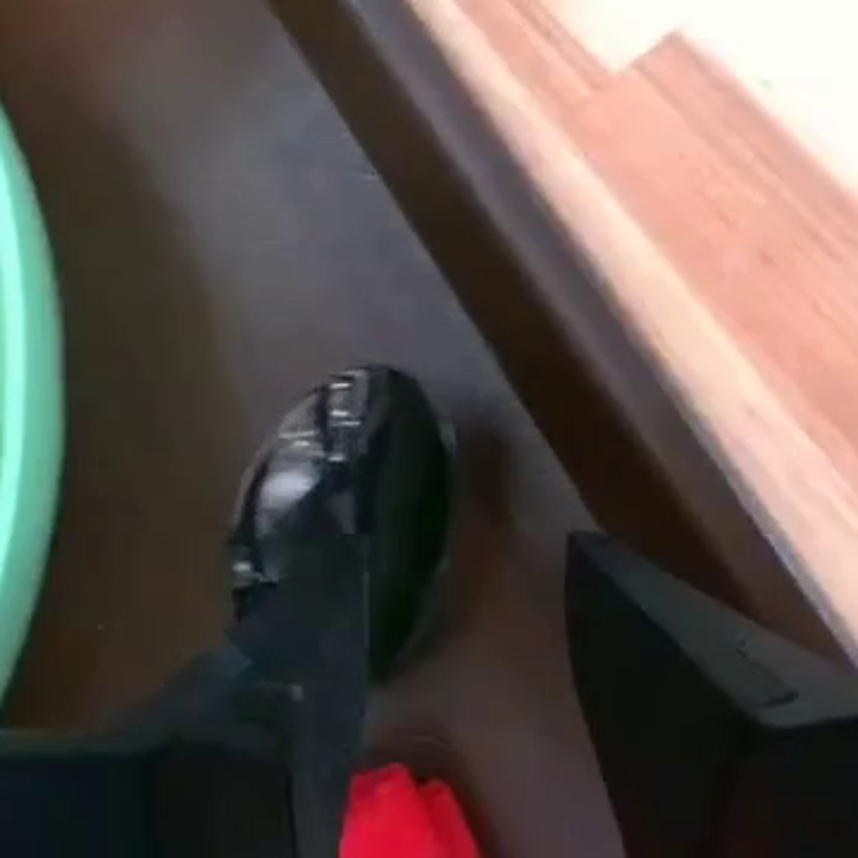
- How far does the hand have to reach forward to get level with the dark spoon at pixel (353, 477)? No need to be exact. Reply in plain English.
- Still 17 mm.
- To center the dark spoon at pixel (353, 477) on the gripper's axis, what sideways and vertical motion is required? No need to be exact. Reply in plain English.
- Approximately 16 mm to the left and 5 mm up.
